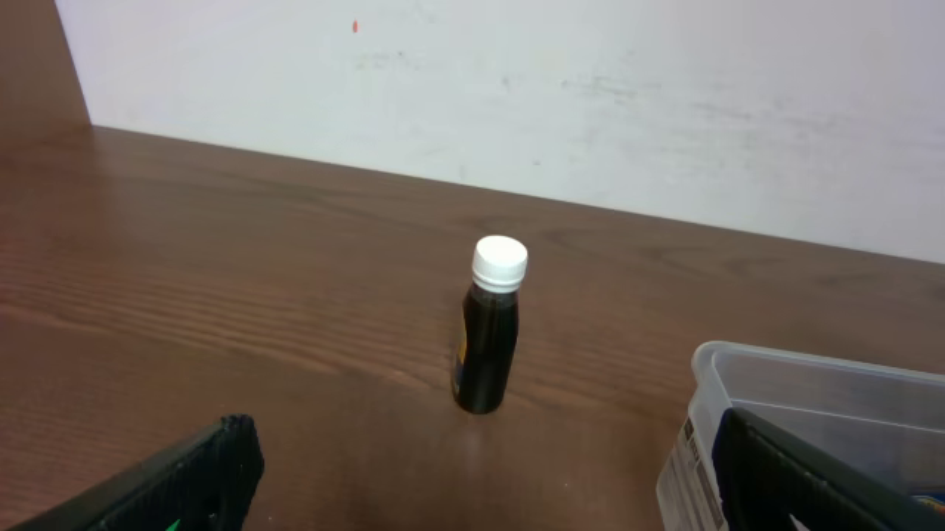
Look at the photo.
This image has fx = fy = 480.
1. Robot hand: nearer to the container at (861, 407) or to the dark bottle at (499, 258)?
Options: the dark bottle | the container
the dark bottle
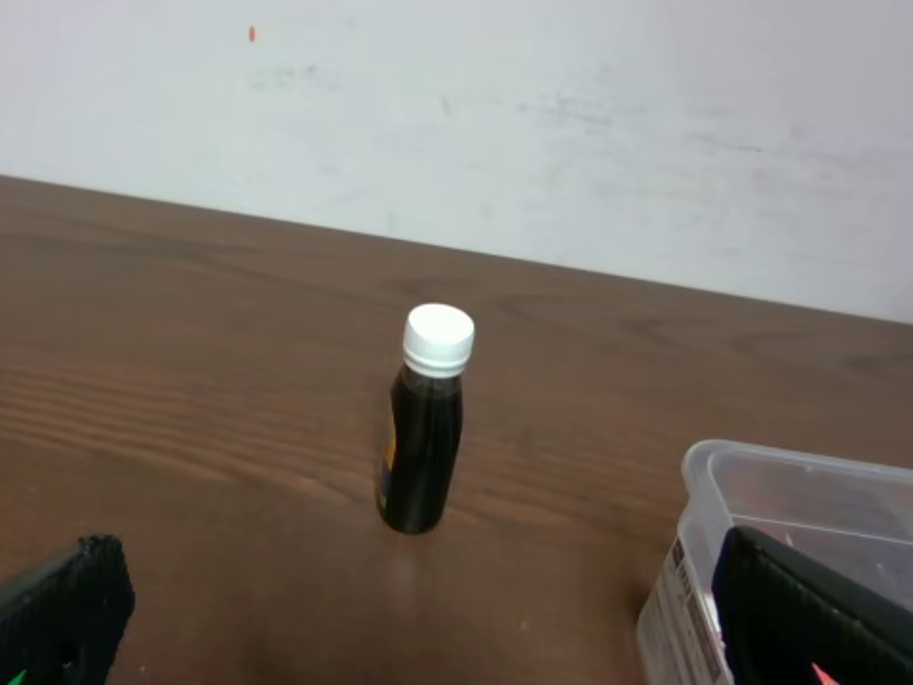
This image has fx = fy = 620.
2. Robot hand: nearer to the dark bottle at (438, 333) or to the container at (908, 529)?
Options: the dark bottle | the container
the dark bottle
